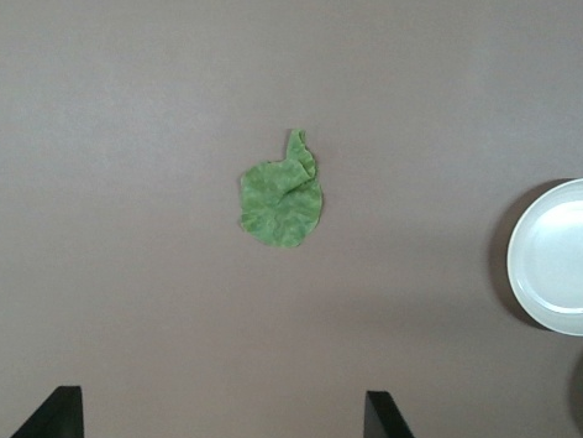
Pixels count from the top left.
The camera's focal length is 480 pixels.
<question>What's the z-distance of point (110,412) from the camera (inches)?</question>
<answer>Roughly 25.1 inches from the viewpoint.</answer>
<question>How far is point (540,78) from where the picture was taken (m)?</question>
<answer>I'd estimate 0.621 meters.</answer>
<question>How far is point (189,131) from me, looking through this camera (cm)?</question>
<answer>I'd estimate 60.9 centimeters.</answer>
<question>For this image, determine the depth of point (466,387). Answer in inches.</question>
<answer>About 25.7 inches.</answer>
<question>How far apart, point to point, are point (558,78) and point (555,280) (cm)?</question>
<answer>Straight line: 25.3 centimeters.</answer>
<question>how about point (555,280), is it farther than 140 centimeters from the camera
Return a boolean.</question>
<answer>False</answer>
